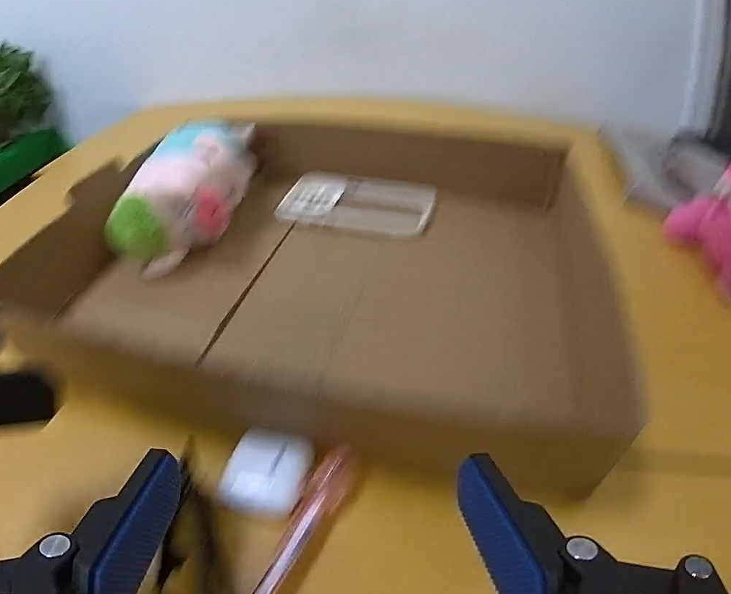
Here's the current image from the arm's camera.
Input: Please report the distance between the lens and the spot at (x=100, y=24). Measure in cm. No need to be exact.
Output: 83 centimetres
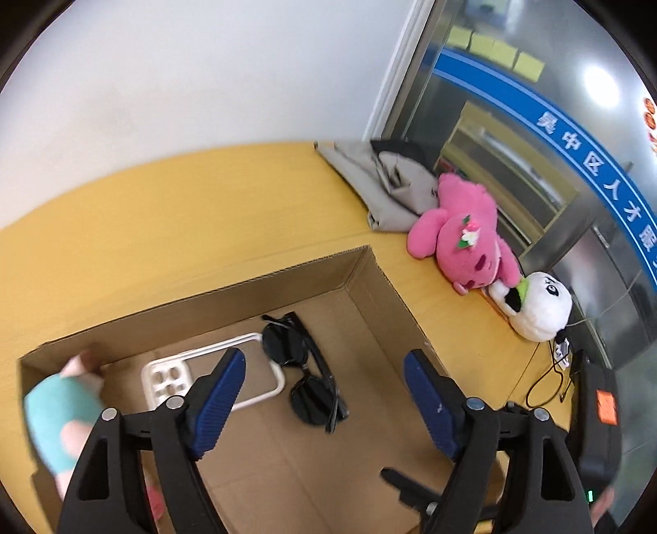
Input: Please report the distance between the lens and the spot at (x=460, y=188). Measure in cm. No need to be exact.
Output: 47 centimetres
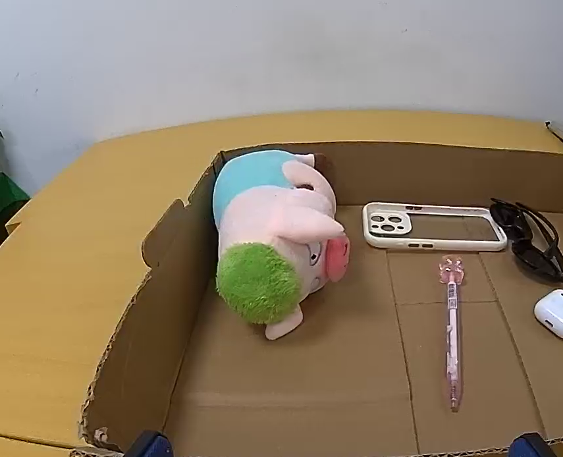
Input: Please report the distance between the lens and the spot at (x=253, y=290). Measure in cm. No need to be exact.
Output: 27 centimetres
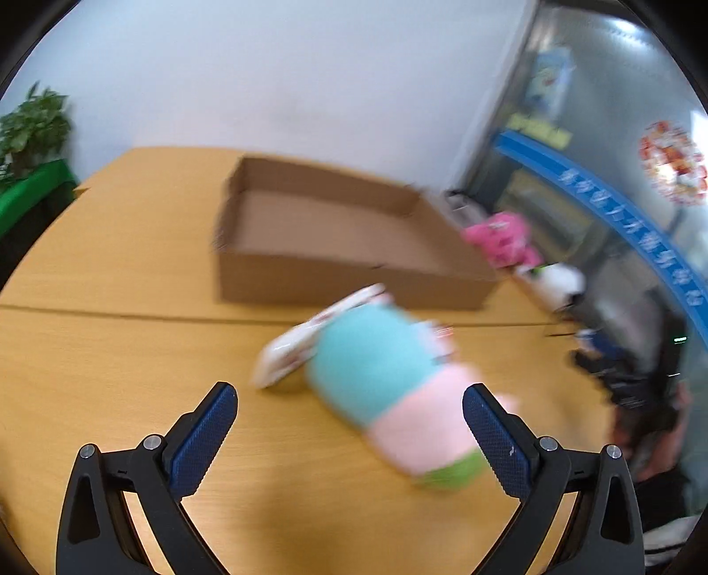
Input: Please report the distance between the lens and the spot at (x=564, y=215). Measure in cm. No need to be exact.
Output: 73 centimetres
